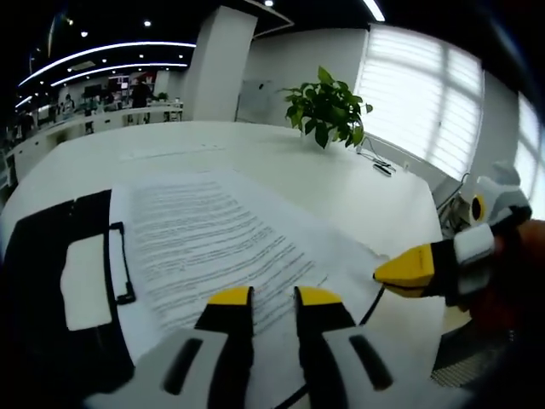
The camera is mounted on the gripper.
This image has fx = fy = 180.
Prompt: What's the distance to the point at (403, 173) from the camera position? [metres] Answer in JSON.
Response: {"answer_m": 0.999}

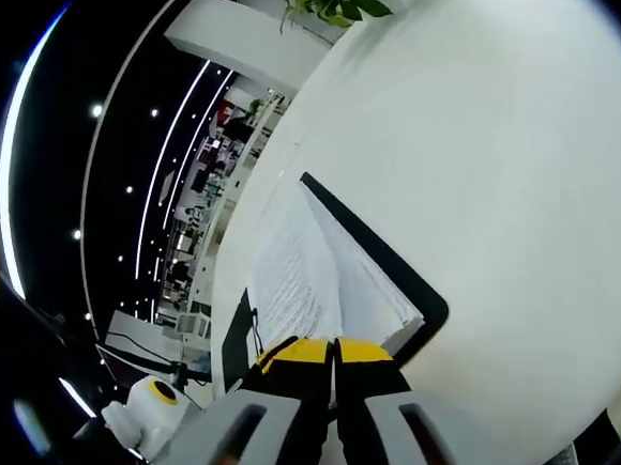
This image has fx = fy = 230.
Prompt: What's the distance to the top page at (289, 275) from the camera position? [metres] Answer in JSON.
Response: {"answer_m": 0.267}

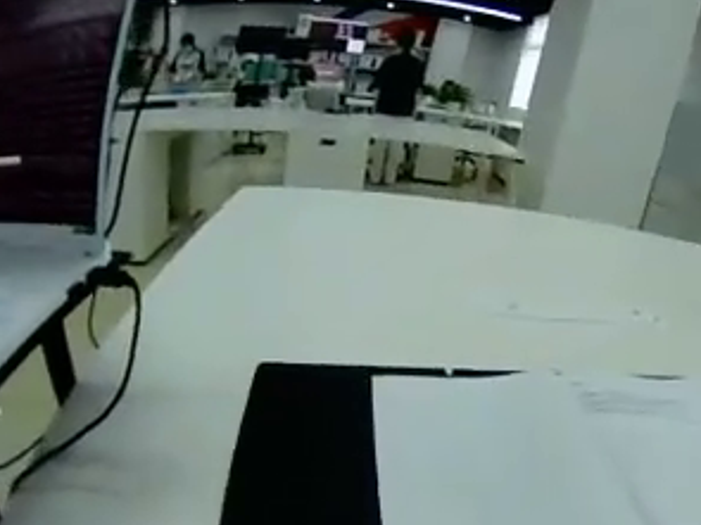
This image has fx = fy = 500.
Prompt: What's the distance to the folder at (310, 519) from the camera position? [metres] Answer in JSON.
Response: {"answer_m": 0.299}

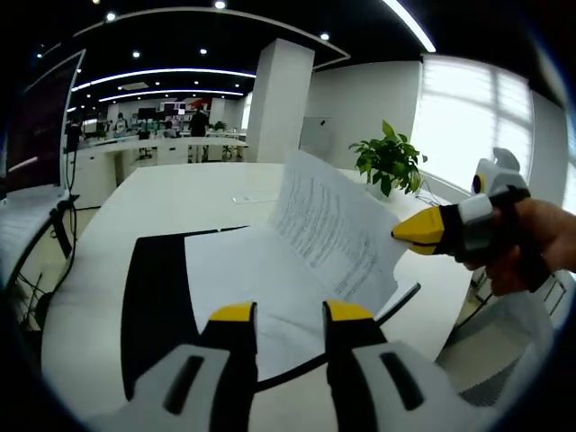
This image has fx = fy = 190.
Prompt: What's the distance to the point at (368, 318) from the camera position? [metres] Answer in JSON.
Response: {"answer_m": 0.085}

